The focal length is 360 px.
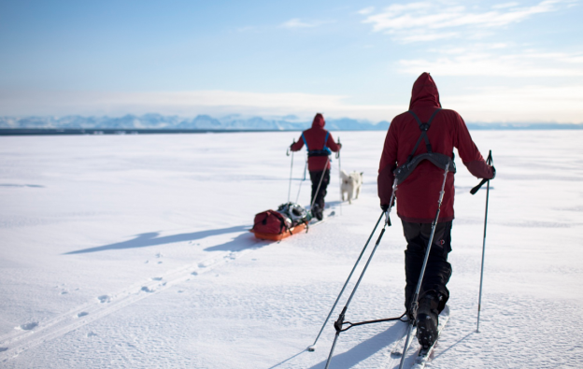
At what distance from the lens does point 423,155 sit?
2.31 metres

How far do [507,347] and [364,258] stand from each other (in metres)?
2.04

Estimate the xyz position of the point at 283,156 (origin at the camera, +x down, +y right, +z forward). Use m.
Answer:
(-1.62, -0.46, 20.97)

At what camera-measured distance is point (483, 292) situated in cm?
326

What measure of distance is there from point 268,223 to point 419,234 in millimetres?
3037

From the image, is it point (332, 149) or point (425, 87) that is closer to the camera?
point (425, 87)

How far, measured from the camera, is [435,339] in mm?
2278

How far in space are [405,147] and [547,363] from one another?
157 cm

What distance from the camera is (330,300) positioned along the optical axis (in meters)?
3.27

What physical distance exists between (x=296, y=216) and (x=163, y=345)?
134 inches

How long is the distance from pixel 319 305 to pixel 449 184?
60.5 inches

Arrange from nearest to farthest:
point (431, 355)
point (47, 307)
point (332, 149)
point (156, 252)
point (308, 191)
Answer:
point (431, 355) < point (47, 307) < point (156, 252) < point (332, 149) < point (308, 191)

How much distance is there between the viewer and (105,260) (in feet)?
15.3

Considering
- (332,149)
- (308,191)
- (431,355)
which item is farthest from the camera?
(308,191)

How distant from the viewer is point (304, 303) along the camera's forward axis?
3.23 meters

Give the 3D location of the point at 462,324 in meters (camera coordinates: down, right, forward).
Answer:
(1.05, 1.28, 2.71)

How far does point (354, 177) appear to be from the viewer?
26.0ft

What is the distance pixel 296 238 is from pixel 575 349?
11.8ft

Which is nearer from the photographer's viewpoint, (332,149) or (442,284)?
(442,284)

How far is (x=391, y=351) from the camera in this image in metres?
2.42

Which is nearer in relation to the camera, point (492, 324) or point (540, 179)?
point (492, 324)

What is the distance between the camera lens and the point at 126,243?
5.37m

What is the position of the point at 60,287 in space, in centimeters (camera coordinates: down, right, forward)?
(110, -246, 386)
